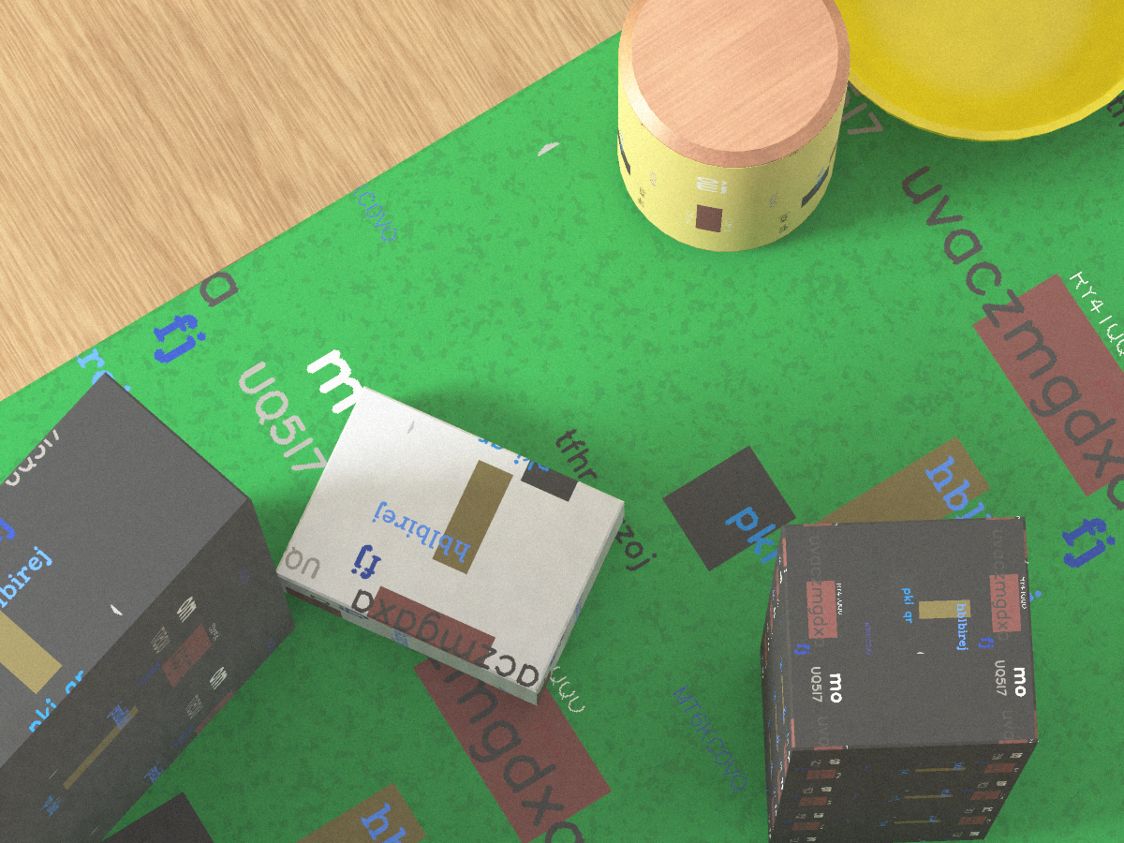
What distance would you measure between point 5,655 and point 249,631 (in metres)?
0.159

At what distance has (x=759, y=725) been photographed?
154.3cm

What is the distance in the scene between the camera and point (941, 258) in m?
1.579

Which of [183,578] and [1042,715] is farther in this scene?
[1042,715]

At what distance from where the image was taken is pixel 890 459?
156.3cm

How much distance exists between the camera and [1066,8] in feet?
5.231

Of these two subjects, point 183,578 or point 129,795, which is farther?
point 129,795

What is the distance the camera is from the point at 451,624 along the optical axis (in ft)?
4.999

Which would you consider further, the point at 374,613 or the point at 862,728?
the point at 374,613

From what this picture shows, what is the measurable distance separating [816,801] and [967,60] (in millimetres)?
292

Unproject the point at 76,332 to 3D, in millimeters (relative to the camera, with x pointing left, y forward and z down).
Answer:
(244, 2340, -45)

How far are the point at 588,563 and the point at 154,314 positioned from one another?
0.176 metres

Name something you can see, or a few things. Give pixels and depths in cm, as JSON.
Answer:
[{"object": "can", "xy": [730, 115], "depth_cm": 147.7}]

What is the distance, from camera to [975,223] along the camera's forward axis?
1.582m

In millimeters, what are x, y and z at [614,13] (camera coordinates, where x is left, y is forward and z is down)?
(-27, 2377, -208)

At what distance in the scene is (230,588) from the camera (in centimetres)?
142.2

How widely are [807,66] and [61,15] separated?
0.964 meters

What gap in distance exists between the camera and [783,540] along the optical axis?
4.445 ft
